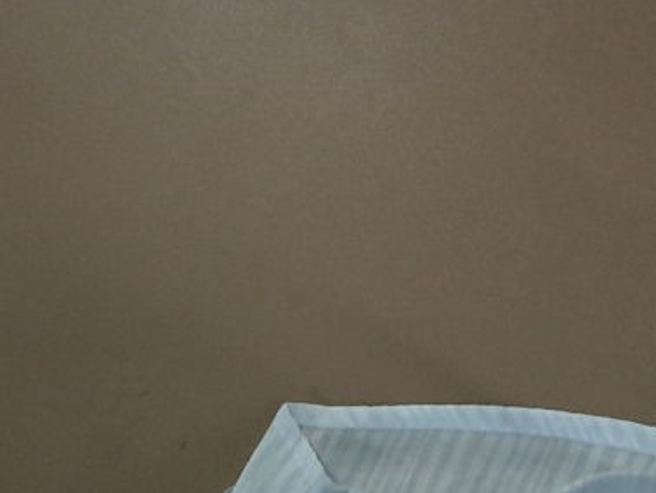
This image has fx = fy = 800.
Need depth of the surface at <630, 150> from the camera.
24.0 cm
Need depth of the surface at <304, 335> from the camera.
25.0 cm
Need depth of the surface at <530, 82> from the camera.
25.0 cm
